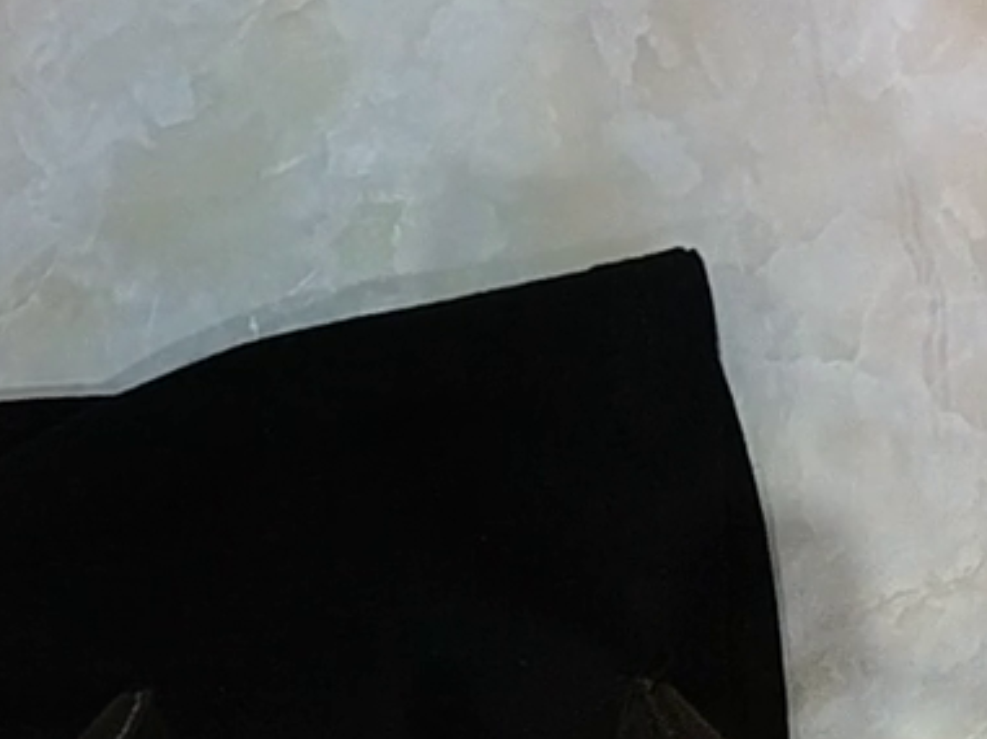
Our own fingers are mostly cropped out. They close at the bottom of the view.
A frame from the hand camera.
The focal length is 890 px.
How far would my fingertips travel in a straight line to get to the black garment at 387,556?
3.9 inches
